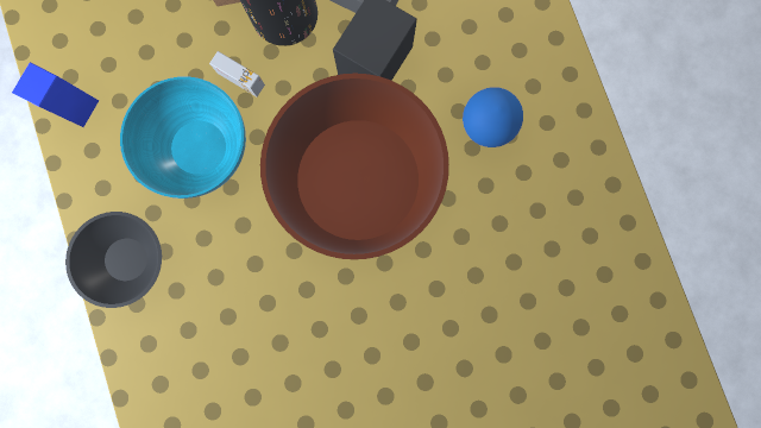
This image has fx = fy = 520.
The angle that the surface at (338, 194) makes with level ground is 0 deg.
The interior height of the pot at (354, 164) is 8 centimeters.
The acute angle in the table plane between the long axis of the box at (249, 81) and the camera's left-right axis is 31 deg.
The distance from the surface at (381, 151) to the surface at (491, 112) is 12 centimeters.
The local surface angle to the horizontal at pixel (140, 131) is 62 deg.
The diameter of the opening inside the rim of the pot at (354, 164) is 16 centimeters.
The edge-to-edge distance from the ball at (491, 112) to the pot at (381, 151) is 4 centimeters.
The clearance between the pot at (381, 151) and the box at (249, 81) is 6 centimeters.
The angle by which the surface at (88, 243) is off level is 49 deg.
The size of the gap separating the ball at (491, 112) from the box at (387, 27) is 8 centimeters.
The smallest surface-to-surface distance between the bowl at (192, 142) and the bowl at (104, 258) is 3 centimeters.
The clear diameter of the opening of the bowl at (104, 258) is 9 centimeters.
